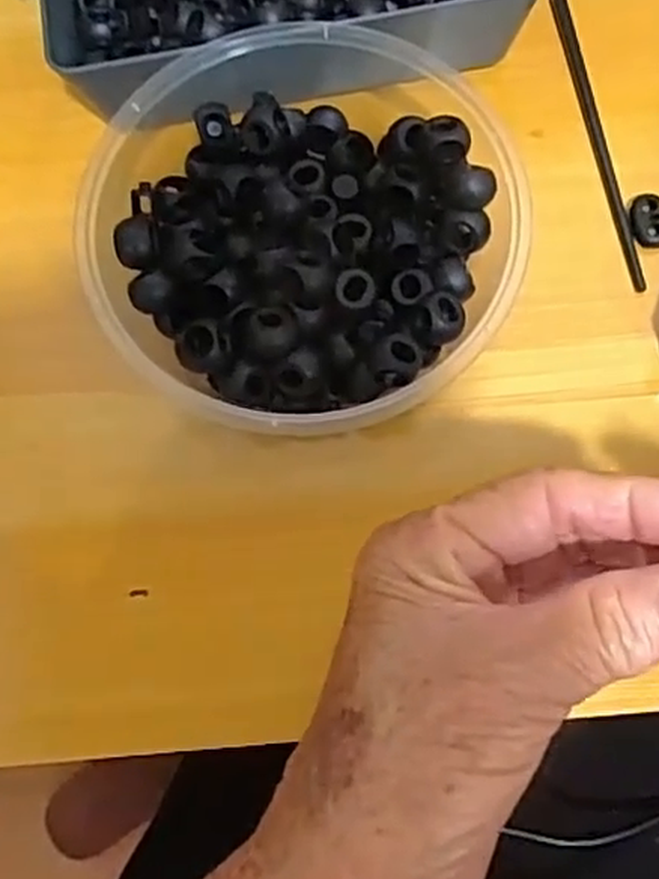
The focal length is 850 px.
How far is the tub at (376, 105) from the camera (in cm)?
30.2
